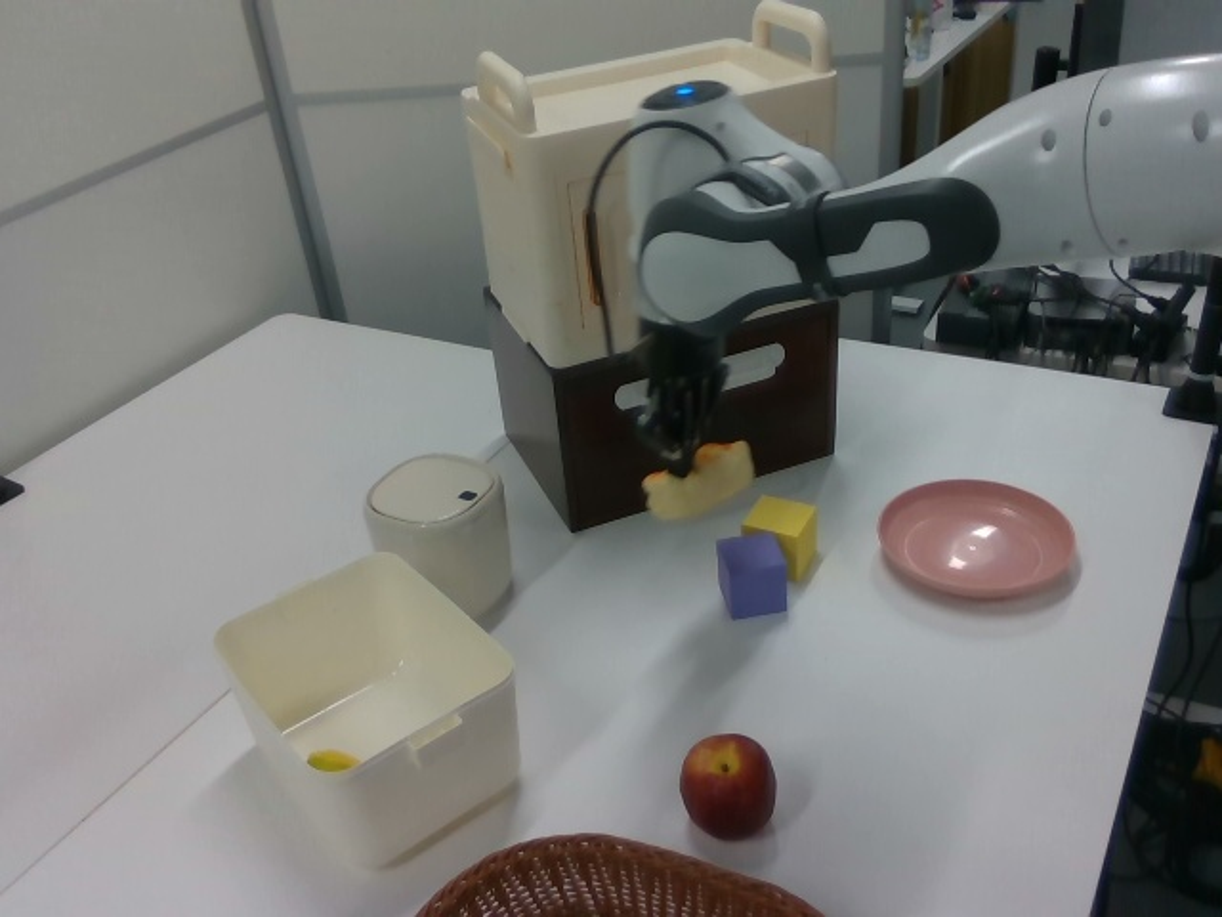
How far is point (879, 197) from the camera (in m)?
0.71
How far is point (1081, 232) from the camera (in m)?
0.68
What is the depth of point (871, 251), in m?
0.72
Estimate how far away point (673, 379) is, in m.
1.00
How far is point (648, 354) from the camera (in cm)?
99.3
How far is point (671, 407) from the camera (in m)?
1.02
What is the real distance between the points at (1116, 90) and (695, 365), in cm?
41.5
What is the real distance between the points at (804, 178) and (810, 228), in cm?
11.7
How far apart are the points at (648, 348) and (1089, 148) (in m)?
0.42
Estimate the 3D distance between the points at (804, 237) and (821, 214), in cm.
1.9
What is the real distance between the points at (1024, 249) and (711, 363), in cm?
33.8
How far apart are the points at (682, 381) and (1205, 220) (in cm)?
46.7
